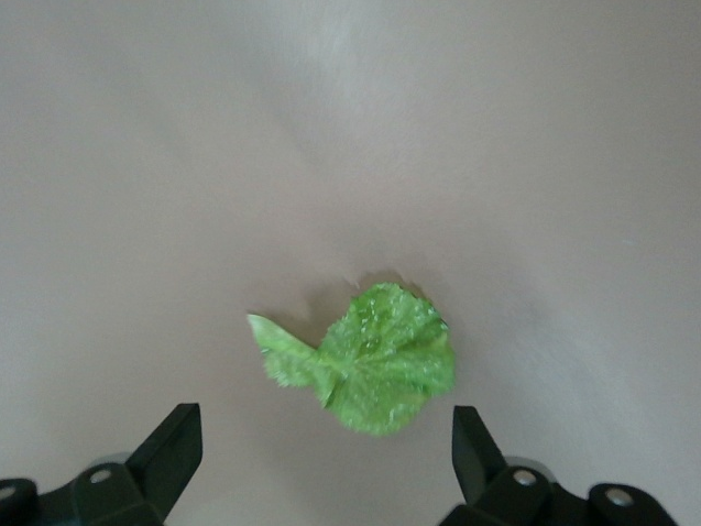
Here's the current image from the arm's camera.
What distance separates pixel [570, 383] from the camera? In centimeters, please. 34
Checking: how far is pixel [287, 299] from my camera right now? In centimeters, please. 35
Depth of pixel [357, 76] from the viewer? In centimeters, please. 30
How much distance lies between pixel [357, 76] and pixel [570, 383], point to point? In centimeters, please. 29
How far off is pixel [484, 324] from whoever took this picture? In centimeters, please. 34
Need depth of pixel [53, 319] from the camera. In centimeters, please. 37
